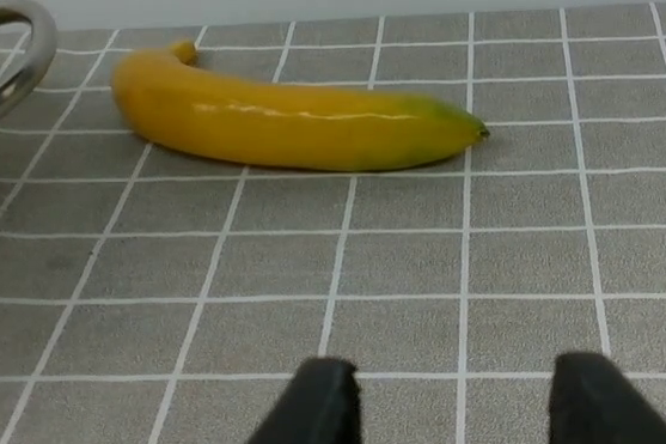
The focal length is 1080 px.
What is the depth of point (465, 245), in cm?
41.2
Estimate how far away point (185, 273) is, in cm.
40.6
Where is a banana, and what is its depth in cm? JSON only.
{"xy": [225, 117], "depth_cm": 45.5}
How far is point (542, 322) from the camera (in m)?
0.37
